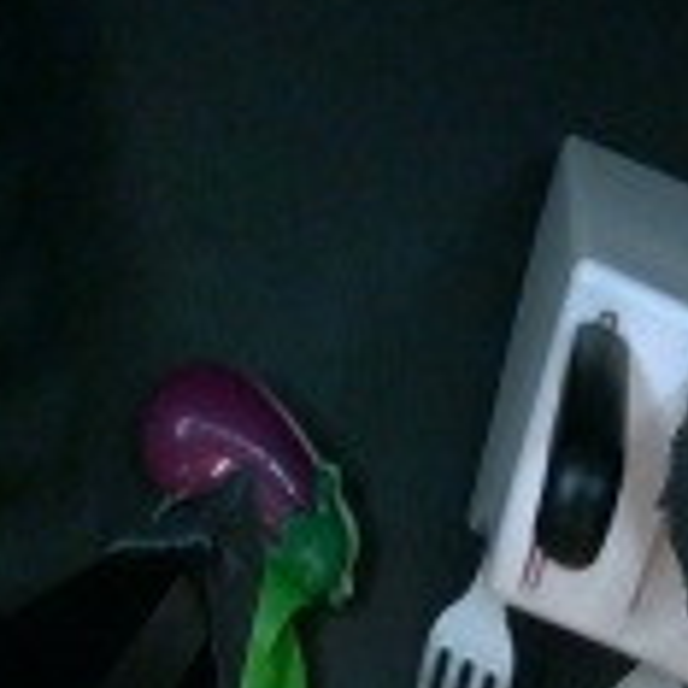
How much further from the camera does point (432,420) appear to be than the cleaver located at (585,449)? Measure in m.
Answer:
0.181 m
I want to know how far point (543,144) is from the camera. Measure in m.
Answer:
0.357 m
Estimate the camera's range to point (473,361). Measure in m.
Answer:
0.343 m
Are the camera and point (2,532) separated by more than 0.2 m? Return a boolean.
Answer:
true
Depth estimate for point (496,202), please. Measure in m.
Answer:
0.354 m
